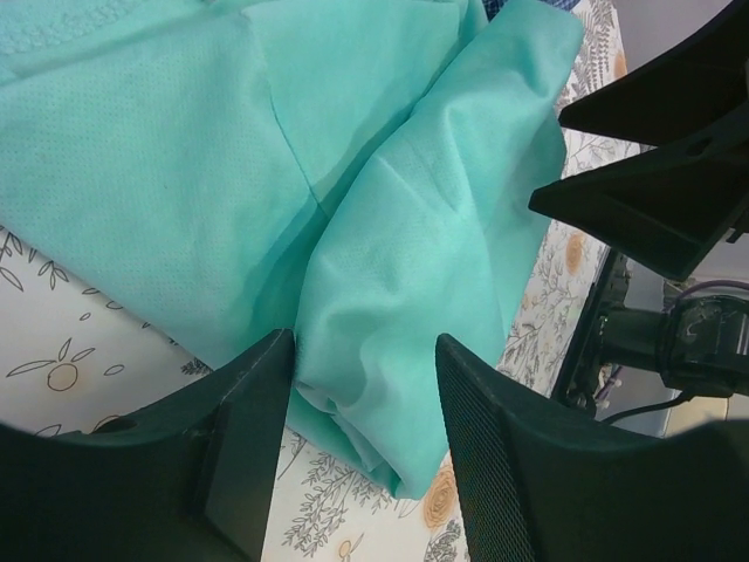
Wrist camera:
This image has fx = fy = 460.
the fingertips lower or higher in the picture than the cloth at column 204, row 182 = lower
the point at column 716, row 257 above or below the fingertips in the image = above
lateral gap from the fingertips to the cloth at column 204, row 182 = left by 52 millimetres
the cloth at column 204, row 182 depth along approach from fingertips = 41 millimetres
